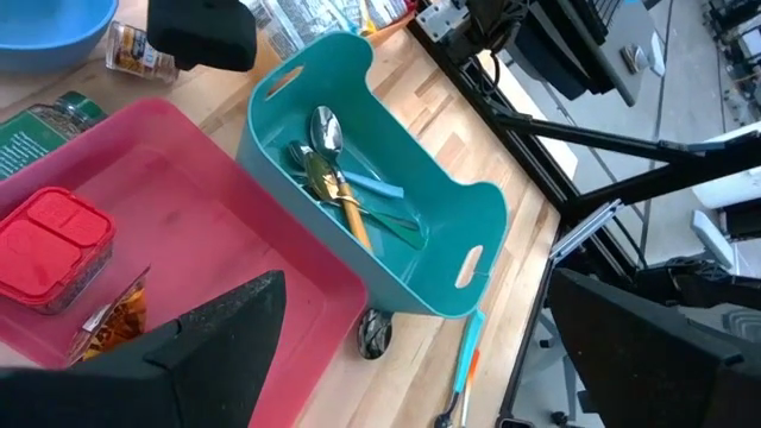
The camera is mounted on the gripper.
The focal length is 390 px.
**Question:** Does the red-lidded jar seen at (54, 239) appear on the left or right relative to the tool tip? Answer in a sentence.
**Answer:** I'm going with left.

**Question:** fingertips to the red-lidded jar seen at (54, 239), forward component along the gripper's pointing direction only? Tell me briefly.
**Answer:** Something like 11.3 cm.

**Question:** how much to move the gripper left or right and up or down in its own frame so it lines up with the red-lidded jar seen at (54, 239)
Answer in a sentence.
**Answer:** Move 20.8 cm to the left and 3.5 cm down.

